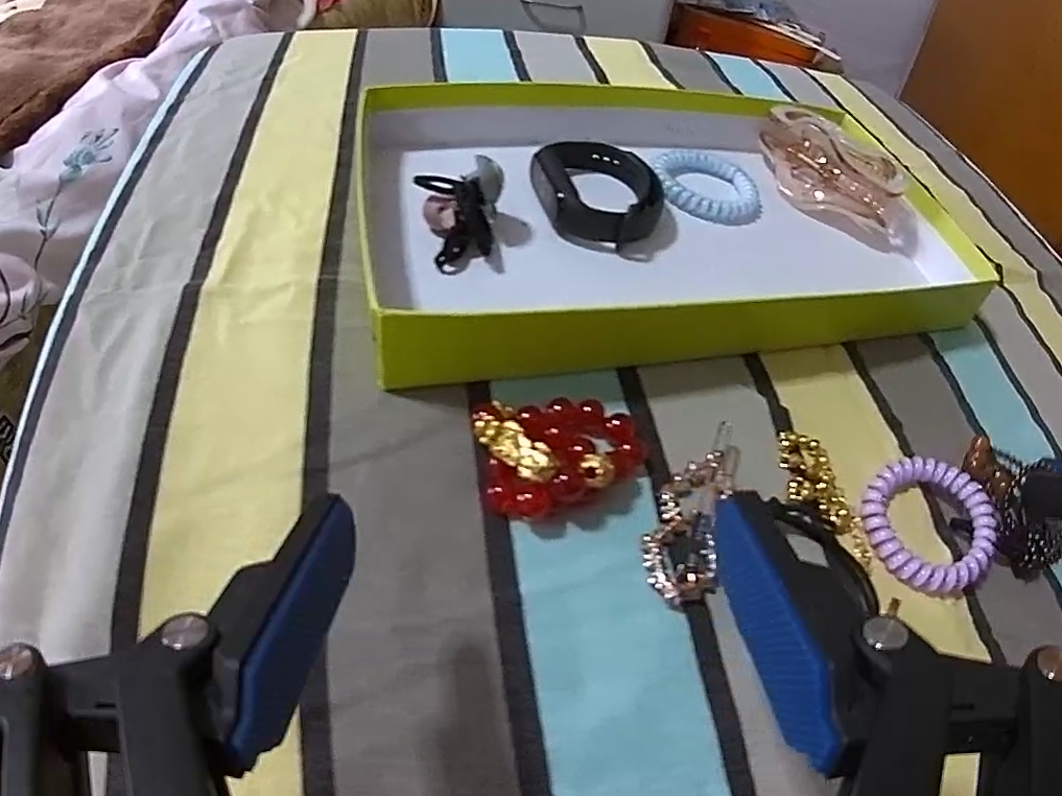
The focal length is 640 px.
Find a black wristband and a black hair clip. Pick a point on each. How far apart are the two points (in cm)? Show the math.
Black wristband: at (572, 217), depth ≈ 25.3 cm
Black hair clip: at (463, 203), depth ≈ 24.4 cm
Gap across the image ≈ 4.3 cm
Depth gap = 25.3 - 24.4 = 0.9 cm
Total distance = √(gap across the image² + depth gap²) = √(4.3² + 0.9²) = 4.4 cm
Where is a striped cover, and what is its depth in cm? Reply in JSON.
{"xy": [526, 765], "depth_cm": 13.0}
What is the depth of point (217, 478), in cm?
16.9
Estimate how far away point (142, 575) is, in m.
0.14
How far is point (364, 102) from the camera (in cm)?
26.6
